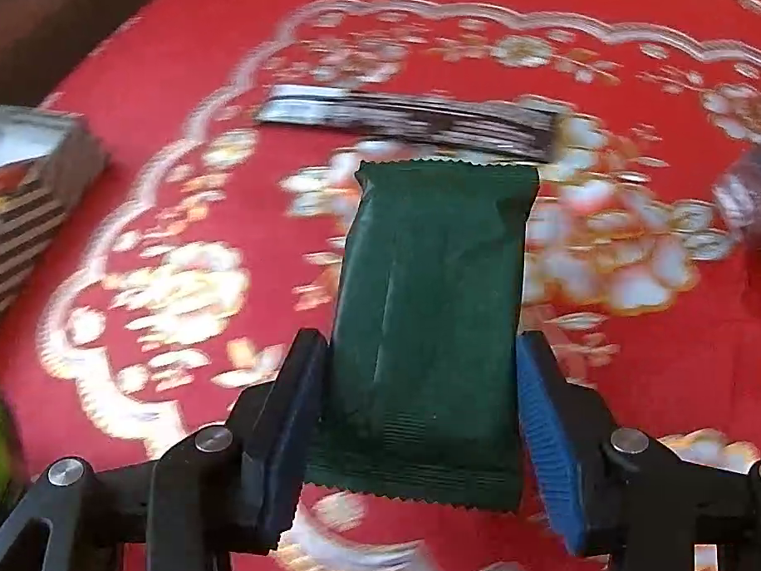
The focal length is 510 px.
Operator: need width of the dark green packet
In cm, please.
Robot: 4.4
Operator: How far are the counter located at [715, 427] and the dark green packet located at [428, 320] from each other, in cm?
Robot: 9.5
